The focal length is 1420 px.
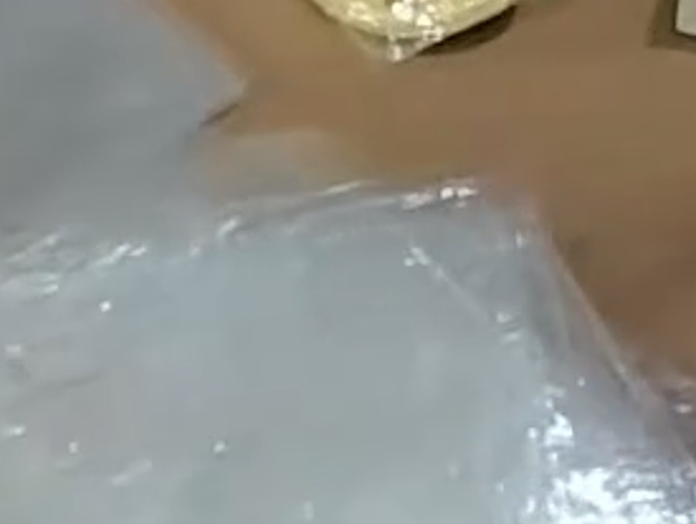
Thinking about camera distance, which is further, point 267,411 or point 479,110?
point 479,110

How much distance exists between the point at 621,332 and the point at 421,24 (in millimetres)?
231

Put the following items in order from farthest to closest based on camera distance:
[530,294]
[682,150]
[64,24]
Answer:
[64,24] > [682,150] > [530,294]

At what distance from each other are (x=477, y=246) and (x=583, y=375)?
0.292 ft

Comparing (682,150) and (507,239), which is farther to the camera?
(682,150)

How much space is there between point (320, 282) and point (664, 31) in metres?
0.286

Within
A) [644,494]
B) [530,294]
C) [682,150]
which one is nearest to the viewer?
[644,494]

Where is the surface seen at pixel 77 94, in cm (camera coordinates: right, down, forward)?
(-15.0, -9.3, 80.4)

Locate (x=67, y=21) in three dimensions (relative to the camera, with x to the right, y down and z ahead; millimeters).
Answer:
(-164, -141, 845)

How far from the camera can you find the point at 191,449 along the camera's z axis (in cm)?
63.5

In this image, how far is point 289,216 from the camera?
73.1cm

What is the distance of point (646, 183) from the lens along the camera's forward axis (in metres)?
0.736

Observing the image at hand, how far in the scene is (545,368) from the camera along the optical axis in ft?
2.110

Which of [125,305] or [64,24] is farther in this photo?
[64,24]

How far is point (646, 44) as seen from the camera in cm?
82.6

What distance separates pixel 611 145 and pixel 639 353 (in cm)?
13.0

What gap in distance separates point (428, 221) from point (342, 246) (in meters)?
0.045

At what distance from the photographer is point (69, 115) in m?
0.794

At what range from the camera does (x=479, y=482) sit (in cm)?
61.5

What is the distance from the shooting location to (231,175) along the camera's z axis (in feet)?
2.485

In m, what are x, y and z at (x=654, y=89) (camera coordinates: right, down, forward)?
(0.174, -0.098, 0.792)

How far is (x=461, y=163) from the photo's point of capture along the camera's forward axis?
0.744 m
